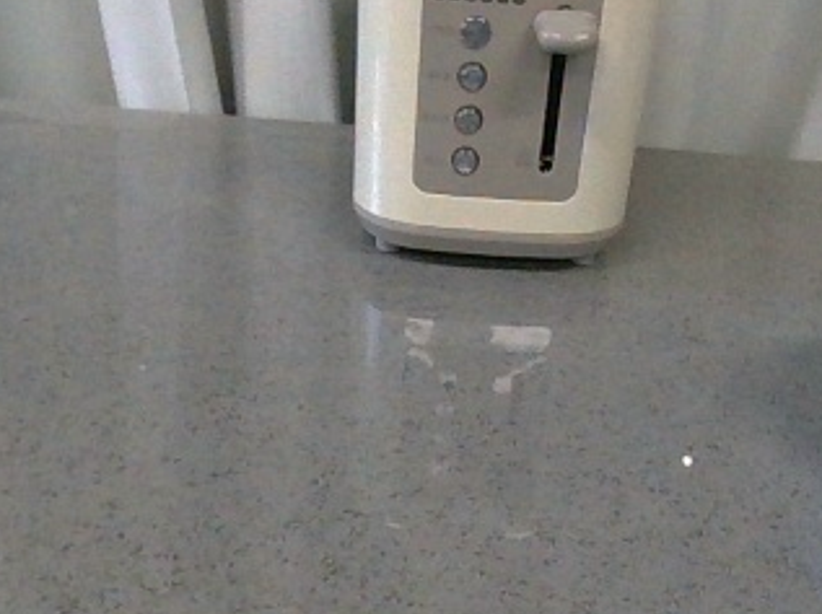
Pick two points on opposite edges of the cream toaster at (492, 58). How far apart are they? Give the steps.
Real size ~ 14.4 cm
Opposite edges: (358, 50), (645, 68)
Size in pixels = sqrt((645 - 358)**2 + (68 - 50)**2) = 288 px
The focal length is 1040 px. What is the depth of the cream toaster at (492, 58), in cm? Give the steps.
Depth = focal length * real size / size in pixels = 1040 * 14.4 / 288 = 52.0 cm
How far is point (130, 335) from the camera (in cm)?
49.9
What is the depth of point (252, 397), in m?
0.454
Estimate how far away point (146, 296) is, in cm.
53.8
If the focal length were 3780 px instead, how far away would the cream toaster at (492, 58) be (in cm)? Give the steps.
Depth = focal length * real size / size in pixels = 3780 * 14.4 / 288 = 189.0 cm
